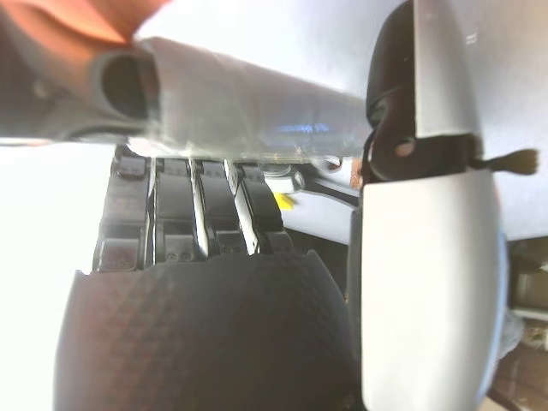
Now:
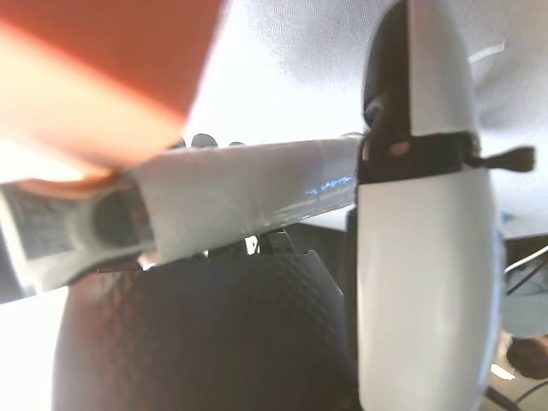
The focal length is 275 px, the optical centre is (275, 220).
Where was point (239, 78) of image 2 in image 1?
[231, 42]
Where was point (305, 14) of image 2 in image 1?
out of view
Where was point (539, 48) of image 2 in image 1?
[503, 46]
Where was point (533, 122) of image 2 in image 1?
[490, 122]
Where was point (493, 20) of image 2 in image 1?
[470, 14]
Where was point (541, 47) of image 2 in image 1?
[505, 46]
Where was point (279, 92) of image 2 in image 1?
[268, 64]
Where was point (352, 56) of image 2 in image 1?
[344, 33]
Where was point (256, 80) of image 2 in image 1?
[248, 47]
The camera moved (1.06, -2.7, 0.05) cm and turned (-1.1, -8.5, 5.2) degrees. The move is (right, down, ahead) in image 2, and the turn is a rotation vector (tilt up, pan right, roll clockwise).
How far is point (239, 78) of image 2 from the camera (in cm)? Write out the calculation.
Match in image 1: (231, 42)
Lens distortion: small
Corrected for the turn = (231, 42) rotated by (1.1, 8.5, -5.2) degrees = (256, 40)
Disparity in y = 40 - 78 = -38 px
Pixels from centre = 40 - 220 = -180 px
Depth = (focal length × move down - pixels from centre × move ahead) / disparity = (275 × (-2.7) - (-180) × 0.05) / (-38) = (-742.5 - (-9)) / (-38) = -733.5 / (-38) = 19.3 cm
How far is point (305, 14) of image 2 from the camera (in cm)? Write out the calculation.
Match in image 1: out of view, so can't triangulate
Estimated depth ≈ 12.6 cm
